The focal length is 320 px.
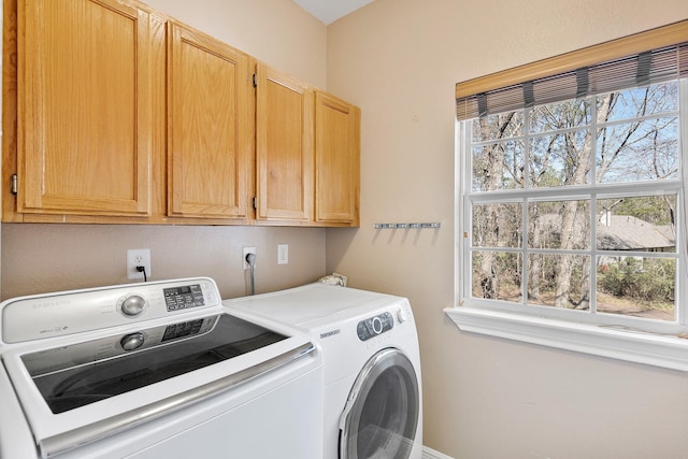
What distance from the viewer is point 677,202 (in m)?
1.31

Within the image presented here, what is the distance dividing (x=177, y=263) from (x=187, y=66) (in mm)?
888

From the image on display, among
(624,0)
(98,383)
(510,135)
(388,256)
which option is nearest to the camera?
(98,383)

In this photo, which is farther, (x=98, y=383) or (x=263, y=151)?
(x=263, y=151)

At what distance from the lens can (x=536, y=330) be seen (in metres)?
1.50

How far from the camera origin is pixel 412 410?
61.0 inches

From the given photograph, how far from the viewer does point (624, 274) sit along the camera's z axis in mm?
1420

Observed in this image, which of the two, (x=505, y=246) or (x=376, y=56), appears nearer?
(x=505, y=246)

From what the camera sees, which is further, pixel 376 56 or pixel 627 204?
pixel 376 56

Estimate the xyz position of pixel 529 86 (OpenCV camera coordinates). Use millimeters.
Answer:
(877, -676, 1520)

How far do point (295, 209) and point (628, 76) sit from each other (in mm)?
1549

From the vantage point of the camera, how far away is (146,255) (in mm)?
1459

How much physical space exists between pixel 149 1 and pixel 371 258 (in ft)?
5.74

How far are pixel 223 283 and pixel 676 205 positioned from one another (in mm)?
2100

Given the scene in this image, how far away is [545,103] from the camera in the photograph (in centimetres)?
149

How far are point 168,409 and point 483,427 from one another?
162 cm

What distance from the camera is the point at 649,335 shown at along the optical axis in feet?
4.21

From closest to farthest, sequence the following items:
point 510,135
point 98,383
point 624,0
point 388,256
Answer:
point 98,383 < point 624,0 < point 510,135 < point 388,256

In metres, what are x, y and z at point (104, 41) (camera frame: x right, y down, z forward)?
(-0.79, -0.62, 1.06)

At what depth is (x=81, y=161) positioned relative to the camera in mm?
1013

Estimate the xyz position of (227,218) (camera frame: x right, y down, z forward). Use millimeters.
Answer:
(-509, -47, 1402)

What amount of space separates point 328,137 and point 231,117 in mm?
649

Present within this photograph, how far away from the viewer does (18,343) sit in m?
0.94
